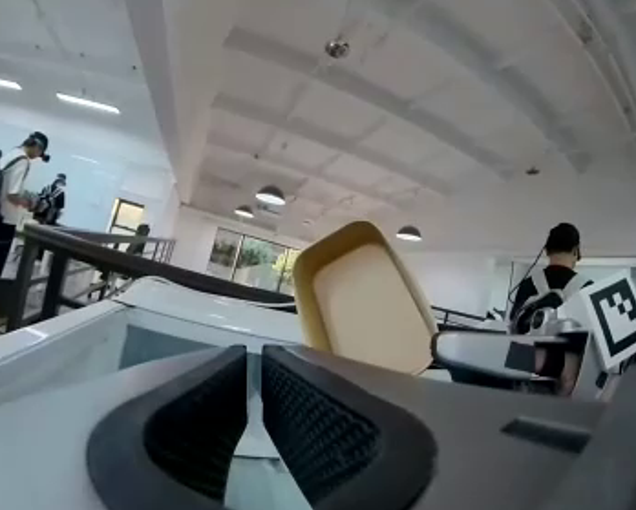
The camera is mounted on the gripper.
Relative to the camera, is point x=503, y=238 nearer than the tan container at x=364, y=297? no
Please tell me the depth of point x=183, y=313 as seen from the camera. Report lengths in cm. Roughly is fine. The distance from the camera to point x=183, y=313 comes out to 43cm.
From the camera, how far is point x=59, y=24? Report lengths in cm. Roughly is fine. The range from the camera to point x=59, y=24 is 202cm.
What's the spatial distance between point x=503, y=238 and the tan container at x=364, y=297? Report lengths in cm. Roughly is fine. Measured in 3D, the distance from point x=503, y=238 to the tan container at x=364, y=297 is 623cm.
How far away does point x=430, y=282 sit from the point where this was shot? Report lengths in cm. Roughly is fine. The z-distance from the camera to point x=430, y=282 is 644cm.
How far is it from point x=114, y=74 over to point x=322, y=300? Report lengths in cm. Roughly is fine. The direct distance between point x=114, y=74 and point x=322, y=300 works out to 565cm.
